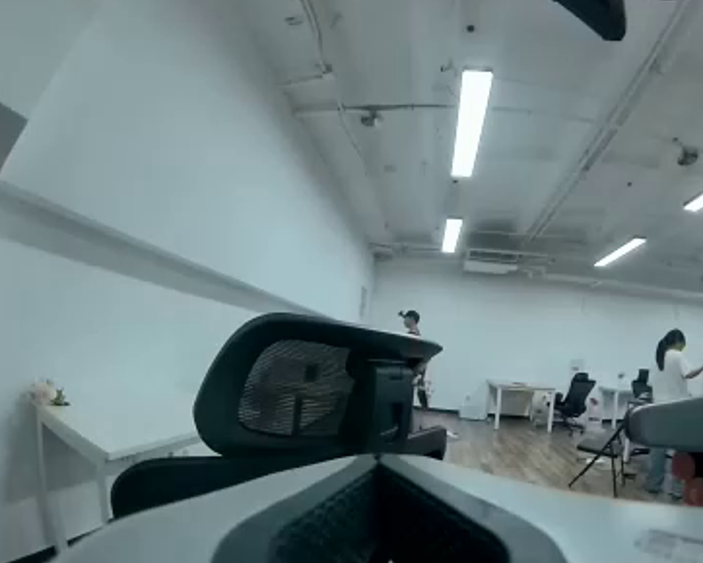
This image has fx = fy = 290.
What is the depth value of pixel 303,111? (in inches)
96.6 inches
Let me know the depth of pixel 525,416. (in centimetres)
450.8 centimetres
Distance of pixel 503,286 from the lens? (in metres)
4.988 metres
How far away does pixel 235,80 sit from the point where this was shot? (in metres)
1.737 metres
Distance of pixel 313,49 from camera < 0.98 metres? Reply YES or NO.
NO
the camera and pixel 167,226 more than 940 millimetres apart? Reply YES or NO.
YES
